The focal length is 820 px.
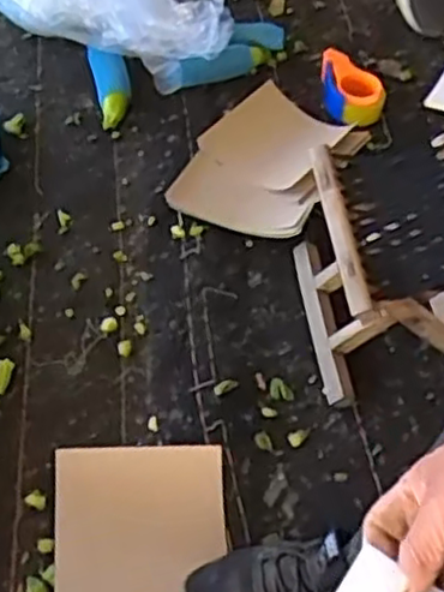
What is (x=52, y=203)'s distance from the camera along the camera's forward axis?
129.9 cm

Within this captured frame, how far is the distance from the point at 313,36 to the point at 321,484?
0.81 metres

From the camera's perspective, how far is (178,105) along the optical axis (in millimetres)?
1384

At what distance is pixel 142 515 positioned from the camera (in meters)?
1.03

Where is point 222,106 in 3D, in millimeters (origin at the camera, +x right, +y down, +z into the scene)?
(1, -324, 1387)

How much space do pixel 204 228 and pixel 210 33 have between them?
0.36m

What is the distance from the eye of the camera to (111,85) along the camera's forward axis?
4.480 feet

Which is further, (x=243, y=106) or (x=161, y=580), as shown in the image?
(x=243, y=106)

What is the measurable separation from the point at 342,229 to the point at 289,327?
22.7 centimetres

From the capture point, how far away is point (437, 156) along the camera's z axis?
107.5 centimetres

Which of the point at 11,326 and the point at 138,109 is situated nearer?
the point at 11,326

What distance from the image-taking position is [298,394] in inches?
44.97

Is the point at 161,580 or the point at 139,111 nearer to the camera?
the point at 161,580

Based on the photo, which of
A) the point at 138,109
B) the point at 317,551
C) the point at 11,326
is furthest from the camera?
the point at 138,109

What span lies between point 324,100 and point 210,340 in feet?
1.61

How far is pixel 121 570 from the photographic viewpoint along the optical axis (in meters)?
0.98

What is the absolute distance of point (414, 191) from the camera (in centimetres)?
104.8

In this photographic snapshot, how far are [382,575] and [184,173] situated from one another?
0.88m

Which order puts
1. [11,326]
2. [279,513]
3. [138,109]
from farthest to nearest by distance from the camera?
[138,109] → [11,326] → [279,513]

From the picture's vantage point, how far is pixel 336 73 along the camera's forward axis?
4.504 feet

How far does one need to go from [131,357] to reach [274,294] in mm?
229

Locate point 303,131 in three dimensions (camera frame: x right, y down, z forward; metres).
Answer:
(0.135, -0.273, 1.357)

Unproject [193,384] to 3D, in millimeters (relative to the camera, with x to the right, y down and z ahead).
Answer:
(-39, 120, 1146)
